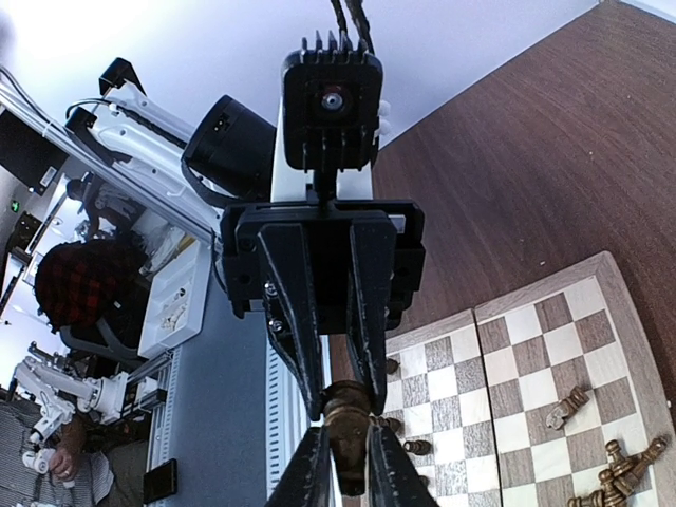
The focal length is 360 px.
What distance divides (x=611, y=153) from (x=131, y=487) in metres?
1.14

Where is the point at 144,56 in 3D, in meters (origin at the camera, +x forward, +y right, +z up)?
(0.504, -0.353, 0.344)

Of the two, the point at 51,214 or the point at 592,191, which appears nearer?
the point at 592,191

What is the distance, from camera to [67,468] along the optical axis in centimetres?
64.7

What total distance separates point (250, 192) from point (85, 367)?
371.9cm

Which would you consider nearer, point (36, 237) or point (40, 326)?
point (40, 326)

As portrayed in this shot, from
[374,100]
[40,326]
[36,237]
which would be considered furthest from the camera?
[36,237]

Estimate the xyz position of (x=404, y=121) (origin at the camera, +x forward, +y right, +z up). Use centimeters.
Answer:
(63.8, 11.4, 24.1)

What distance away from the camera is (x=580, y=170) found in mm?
340

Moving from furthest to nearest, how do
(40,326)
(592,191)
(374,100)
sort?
1. (40,326)
2. (592,191)
3. (374,100)

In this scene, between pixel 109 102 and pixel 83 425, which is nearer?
pixel 109 102

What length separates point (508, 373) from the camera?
0.901 ft

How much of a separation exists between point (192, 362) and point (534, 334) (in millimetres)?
676

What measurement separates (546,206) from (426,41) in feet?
1.20

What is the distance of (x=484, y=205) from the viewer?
0.41 meters

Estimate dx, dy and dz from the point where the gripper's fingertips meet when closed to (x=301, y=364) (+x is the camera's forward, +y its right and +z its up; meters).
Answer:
(0.023, -0.016, 0.016)

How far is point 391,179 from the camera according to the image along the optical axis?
22.30 inches

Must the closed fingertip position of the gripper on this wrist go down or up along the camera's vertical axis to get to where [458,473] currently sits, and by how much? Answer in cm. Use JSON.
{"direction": "down", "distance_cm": 13.6}

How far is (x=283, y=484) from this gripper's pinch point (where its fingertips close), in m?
0.03

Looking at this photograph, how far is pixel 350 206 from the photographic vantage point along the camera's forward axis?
6.96 inches

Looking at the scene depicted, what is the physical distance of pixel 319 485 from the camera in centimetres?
7.1

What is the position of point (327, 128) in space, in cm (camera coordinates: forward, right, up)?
(12.8, -0.6, 4.6)

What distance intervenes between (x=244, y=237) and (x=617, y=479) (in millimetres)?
285

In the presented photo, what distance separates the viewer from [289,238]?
0.15m

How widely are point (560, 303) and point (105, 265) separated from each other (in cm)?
143.3

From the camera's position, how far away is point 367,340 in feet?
0.40

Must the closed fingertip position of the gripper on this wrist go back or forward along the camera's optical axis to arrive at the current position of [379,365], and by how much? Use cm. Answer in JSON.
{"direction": "forward", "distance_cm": 2.3}
